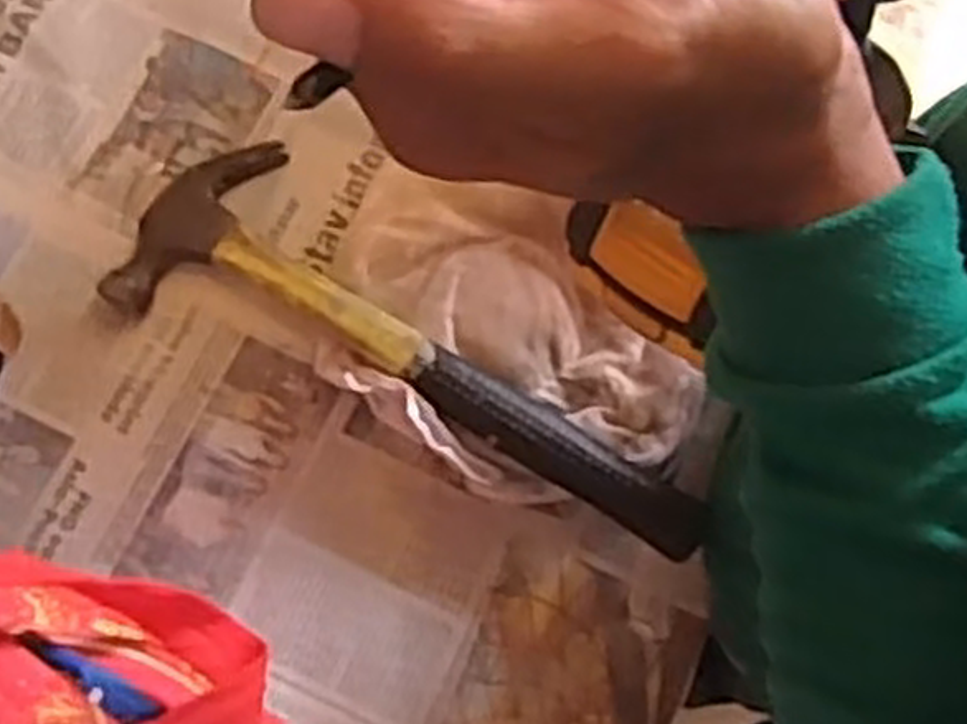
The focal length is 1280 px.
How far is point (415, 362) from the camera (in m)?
0.59
